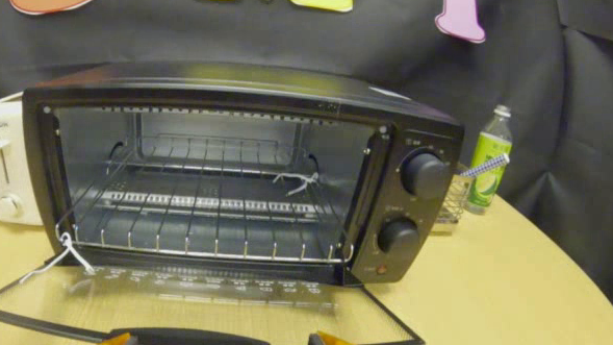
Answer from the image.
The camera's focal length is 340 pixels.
Q: More than 5.5 in between the camera and the white toaster at 2,162?
A: Yes.
Q: Is pixel 311,32 nearer to the camera than pixel 380,202, or the other way round?
A: Pixel 380,202.
Q: Checking: how far is pixel 440,303 from my camera right now? Report lengths in inches. Round it.
A: 13 in.
Q: How far is pixel 410,322 located from the white toaster at 2,162? Report lengths in inches. Round it.
A: 19 in.
Q: how far apart pixel 380,202 and pixel 440,303
Report lengths in inches. Round it.
A: 7 in.
Q: Depth order question: does pixel 147,108 come after pixel 238,328 going away from the camera?
A: No.
Q: the depth at pixel 41,344? Report lengths in inches. Round it.
A: 7 in.
Q: Compute the depth of pixel 410,322 in camera coordinates. Report lengths in inches. Round it.
A: 12 in.
